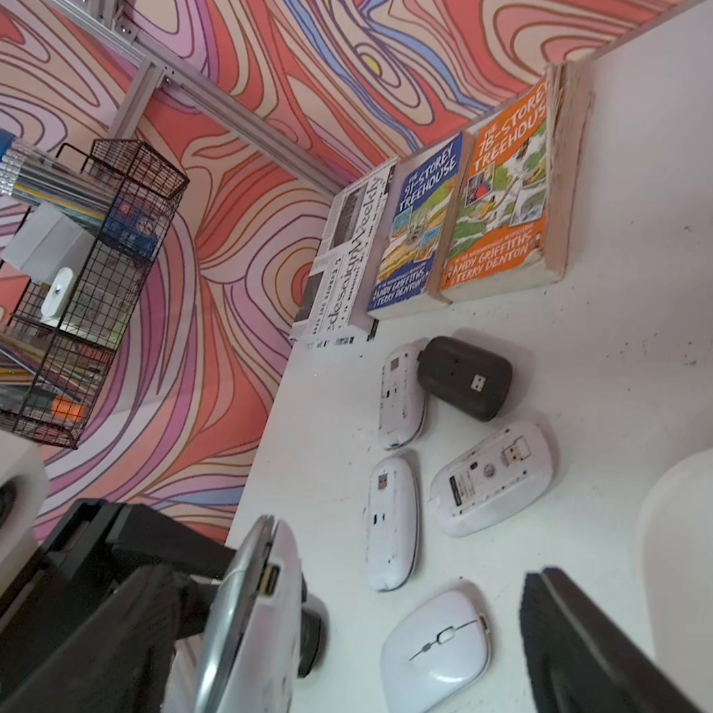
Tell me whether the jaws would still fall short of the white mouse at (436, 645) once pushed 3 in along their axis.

yep

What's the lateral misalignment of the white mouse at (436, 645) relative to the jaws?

It comes to 56 mm to the right.

